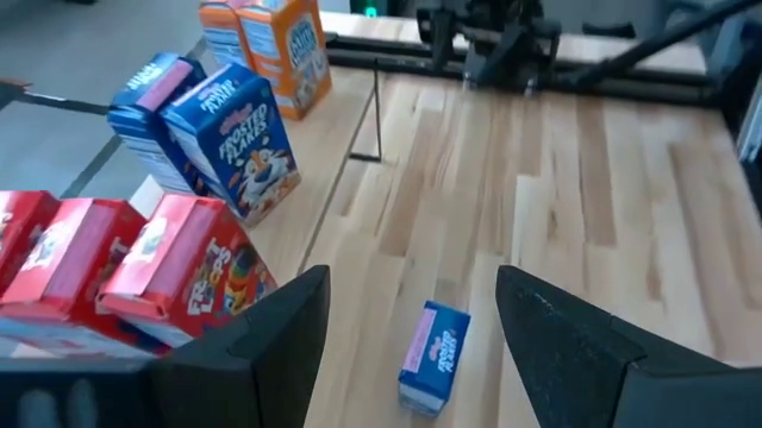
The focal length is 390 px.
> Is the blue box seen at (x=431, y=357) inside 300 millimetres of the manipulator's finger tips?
yes
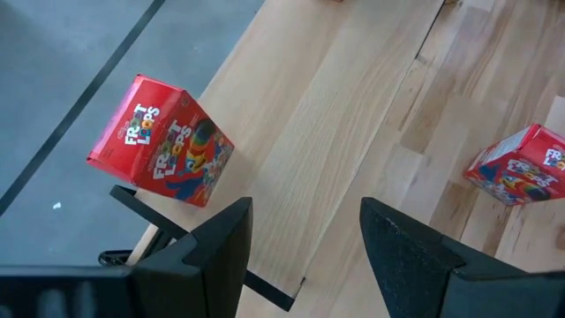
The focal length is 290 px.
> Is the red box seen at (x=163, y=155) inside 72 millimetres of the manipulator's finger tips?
no
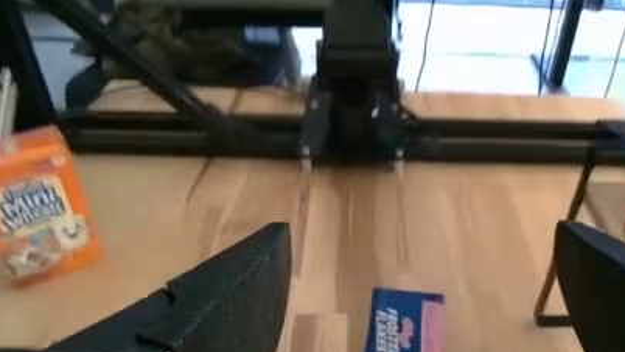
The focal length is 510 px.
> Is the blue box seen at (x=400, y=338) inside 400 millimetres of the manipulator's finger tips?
yes
